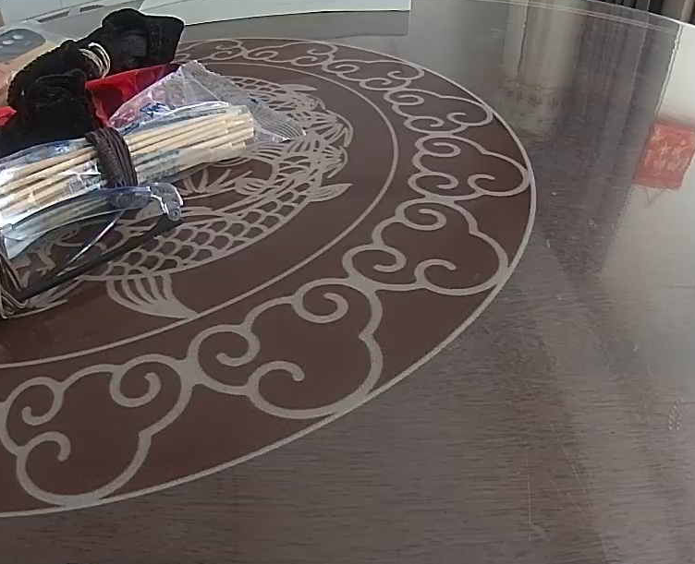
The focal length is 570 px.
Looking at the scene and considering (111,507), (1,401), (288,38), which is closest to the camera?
(111,507)

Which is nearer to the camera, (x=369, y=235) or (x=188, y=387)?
(x=188, y=387)

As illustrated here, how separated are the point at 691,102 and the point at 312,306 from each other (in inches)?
12.44

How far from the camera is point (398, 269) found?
0.583ft

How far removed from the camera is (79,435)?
13.3cm

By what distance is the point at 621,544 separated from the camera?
11.0 centimetres

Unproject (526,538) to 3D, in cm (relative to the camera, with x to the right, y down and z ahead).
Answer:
(4.0, 5.5, 11.2)

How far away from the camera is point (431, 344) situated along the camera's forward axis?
15.5cm

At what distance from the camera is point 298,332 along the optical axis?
158mm

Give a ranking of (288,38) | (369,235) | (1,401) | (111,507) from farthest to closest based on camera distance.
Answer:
(288,38), (369,235), (1,401), (111,507)

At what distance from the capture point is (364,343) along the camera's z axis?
155 mm

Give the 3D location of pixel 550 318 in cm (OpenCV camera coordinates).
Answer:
(6.0, 0.9, 16.3)

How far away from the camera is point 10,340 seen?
15.9 centimetres

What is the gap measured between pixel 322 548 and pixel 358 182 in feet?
0.463

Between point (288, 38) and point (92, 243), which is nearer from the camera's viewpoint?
point (92, 243)

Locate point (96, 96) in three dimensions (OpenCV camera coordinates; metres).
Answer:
(-0.111, -0.089, 0.233)

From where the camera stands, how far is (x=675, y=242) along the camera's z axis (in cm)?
19.7

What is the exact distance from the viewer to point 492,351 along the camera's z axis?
15.3 cm

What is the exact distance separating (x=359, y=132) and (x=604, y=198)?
0.351 feet

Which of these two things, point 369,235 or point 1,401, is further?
point 369,235

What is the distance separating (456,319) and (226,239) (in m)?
0.081

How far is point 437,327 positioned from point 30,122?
0.178m

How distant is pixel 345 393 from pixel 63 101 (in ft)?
0.553
